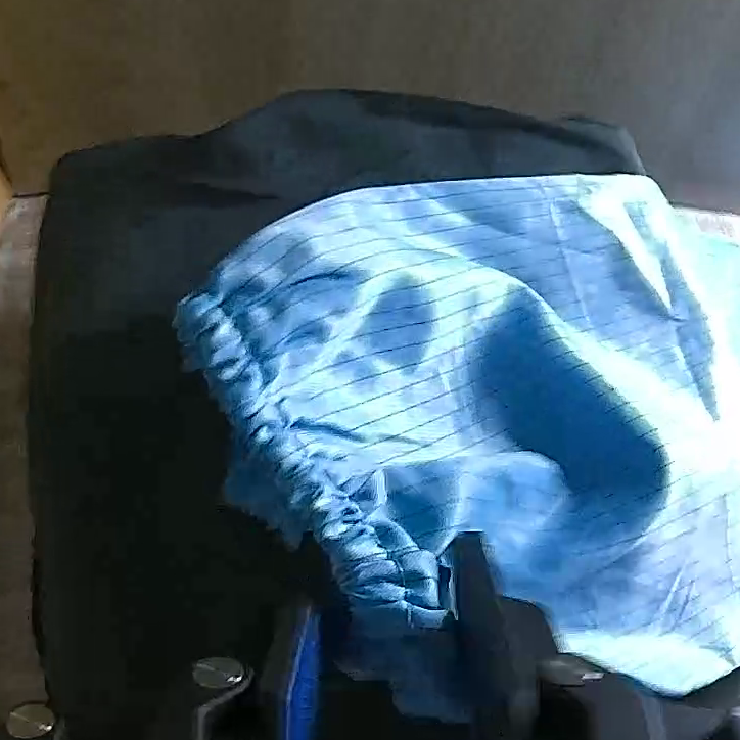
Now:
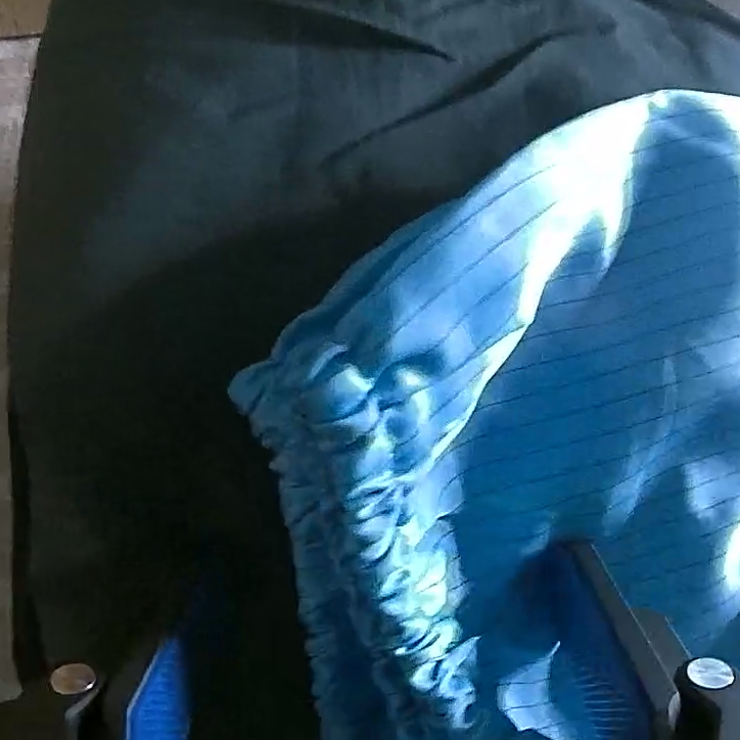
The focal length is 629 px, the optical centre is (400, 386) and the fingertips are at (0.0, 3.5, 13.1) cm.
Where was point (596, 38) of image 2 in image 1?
[395, 162]
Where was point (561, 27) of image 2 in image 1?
[371, 160]
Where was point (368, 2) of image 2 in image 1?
[235, 168]
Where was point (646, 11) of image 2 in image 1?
[449, 133]
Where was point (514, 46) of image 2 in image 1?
[337, 179]
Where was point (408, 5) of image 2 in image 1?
[260, 167]
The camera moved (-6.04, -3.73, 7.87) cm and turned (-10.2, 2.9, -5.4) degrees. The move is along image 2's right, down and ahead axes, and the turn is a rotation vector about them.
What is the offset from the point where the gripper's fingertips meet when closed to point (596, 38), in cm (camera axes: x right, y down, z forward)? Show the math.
Match in image 1: (395, 162)
Lens distortion: too large to triangulate
Depth ≈ 12.5 cm
Right of the camera ≈ 4.6 cm
Down from the camera ≈ -8.1 cm
Offset = (right, down, depth) - fingertips = (4.6, -8.1, 12.5) - (0.0, 3.5, 13.1) = (4.6, -11.6, -0.6) cm
If I closed now, would that point be between the fingertips? no
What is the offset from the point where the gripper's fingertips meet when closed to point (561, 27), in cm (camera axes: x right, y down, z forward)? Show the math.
Match in image 1: (371, 160)
Lens distortion: too large to triangulate
Depth ≈ 12.4 cm
Right of the camera ≈ 3.7 cm
Down from the camera ≈ -8.3 cm
Offset = (right, down, depth) - fingertips = (3.7, -8.3, 12.4) - (0.0, 3.5, 13.1) = (3.7, -11.8, -0.7) cm
If I closed now, would that point be between the fingertips? no
